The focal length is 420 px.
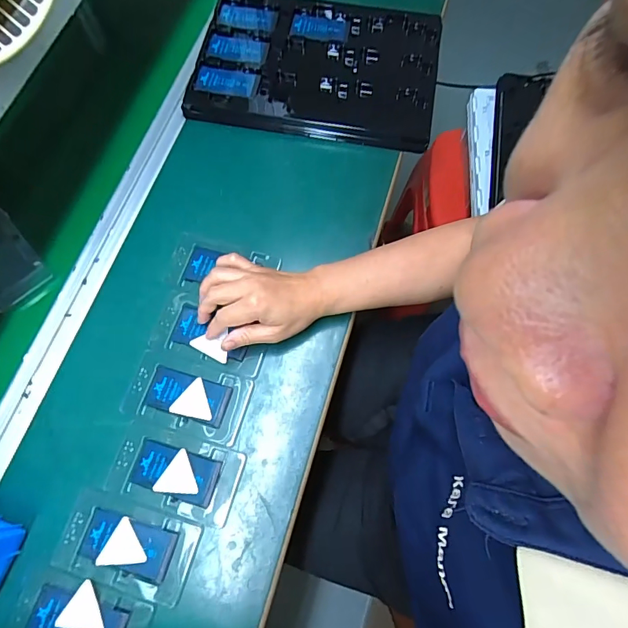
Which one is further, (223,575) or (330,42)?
(330,42)

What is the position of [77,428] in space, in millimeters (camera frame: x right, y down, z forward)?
(-252, 123, 448)

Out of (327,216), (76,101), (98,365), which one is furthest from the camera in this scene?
(76,101)

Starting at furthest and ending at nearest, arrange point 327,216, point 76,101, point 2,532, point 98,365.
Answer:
1. point 76,101
2. point 327,216
3. point 98,365
4. point 2,532

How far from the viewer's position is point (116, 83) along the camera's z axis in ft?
2.497

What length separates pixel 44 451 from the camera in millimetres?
443

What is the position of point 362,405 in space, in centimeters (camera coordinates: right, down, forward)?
(6.9, 13.0, 59.6)

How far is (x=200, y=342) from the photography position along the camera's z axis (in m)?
0.469

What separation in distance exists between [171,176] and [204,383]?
10.91 inches

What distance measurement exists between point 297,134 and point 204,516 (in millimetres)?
475

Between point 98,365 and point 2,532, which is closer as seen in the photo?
point 2,532

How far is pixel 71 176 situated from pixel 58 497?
667 millimetres

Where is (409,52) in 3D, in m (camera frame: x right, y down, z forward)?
(0.132, -0.362, 0.581)

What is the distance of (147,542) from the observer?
1.347ft

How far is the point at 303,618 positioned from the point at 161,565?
55.4cm

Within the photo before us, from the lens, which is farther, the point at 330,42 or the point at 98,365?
the point at 330,42

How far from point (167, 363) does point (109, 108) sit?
23.06 inches

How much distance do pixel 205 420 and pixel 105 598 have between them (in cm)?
18.1

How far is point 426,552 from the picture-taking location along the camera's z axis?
26.8 centimetres

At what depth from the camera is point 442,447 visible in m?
0.291

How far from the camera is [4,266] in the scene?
1.646 feet

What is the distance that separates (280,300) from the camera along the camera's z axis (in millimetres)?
428

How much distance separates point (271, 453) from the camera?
1.449 feet
